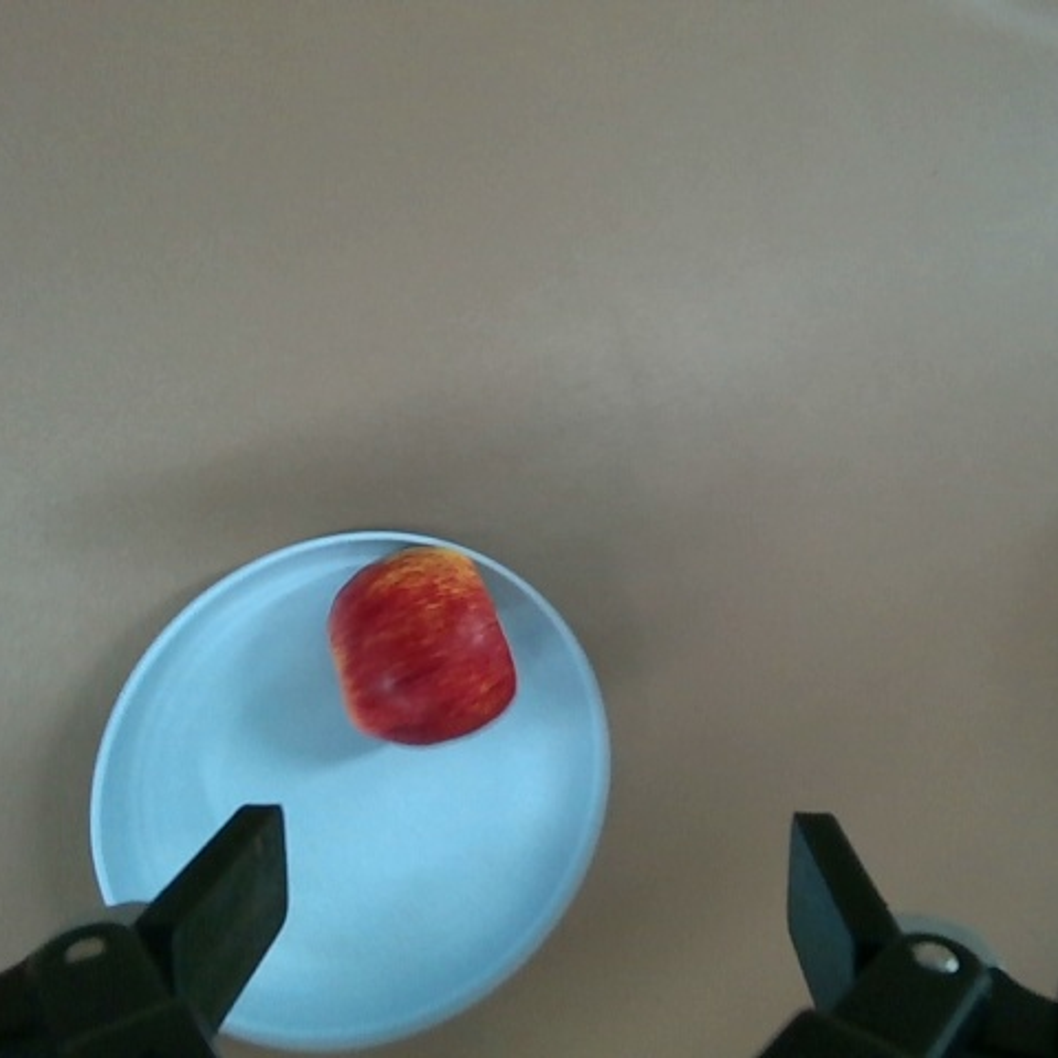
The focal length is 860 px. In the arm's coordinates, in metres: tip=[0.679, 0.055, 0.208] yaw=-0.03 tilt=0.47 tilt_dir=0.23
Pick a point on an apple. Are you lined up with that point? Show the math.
Apple: pixel (426, 673)
Where the gripper would land: (376, 731)
Gap right in the image ~ 0.014 m
Gap up in the image ~ 0.020 m
Image right, in the arm's axes = (cos(yaw), sin(yaw)) = (cos(-0.03), sin(-0.03)) = (1.000, -0.030)
Image up, in the arm's axes = (-sin(yaw), cos(yaw)) = (0.030, 1.000)
Move = gap right * image right + gap up * image up = 0.014 * (1.000, -0.030) + 0.020 * (0.030, 1.000) = (0.015, 0.020) m
Target = tip + move = (0.679, 0.055) + (0.015, 0.020) = (0.694, 0.075) m
Distance to move = sqrt(0.015**2 + 0.020**2) = 0.025 m
Lined up (within 0.02 m)? 0.025 >= 0.02, so no
